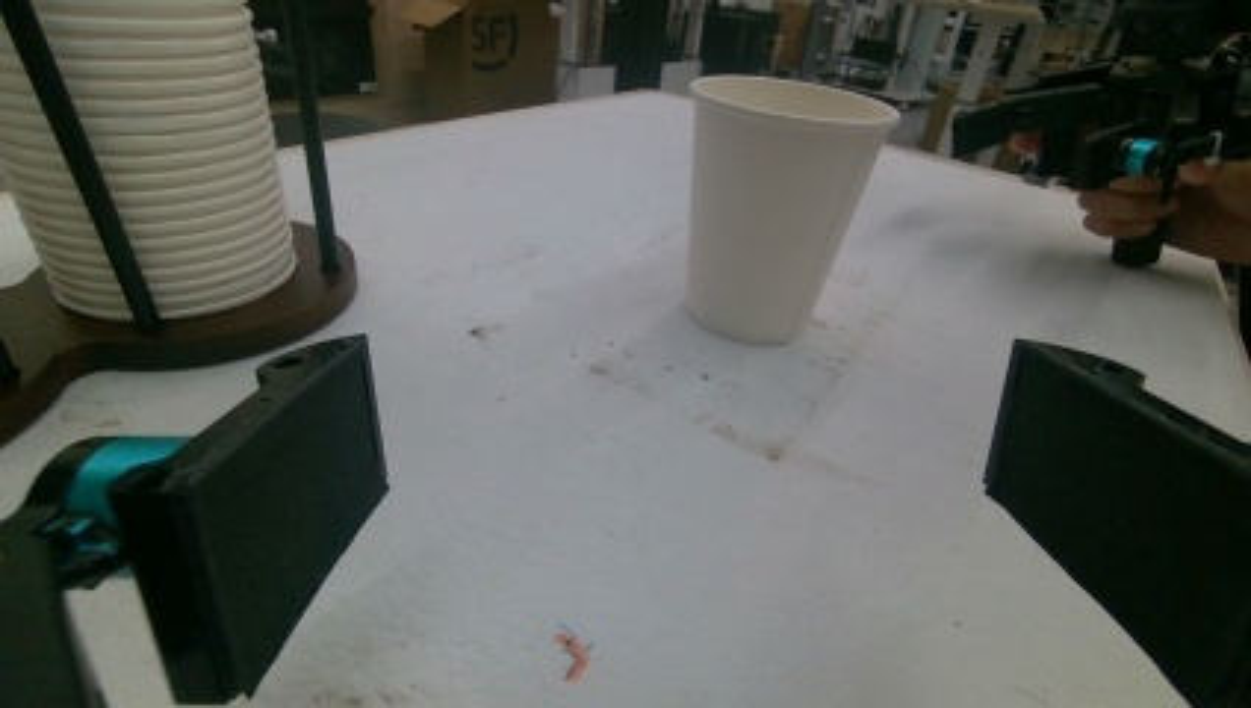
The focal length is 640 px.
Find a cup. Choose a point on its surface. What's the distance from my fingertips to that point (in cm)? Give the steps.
Where the fingertips would meet: pixel (680, 396), depth ≈ 11.4 cm
Cup: pixel (789, 134), depth ≈ 20.8 cm
Ahead = object depth - fingertip depth = 20.8 - 11.4 = 9.4 cm
Right of the fingertips ≈ 4.3 cm
Down from the fingertips ≈ -7.9 cm
Total distance = √(ahead² + right² + down²) = √(9.4² + 4.3² + (-7.9)²) = 13.0 cm
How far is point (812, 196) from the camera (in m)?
0.221
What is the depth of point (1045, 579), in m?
0.171
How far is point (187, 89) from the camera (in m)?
0.185
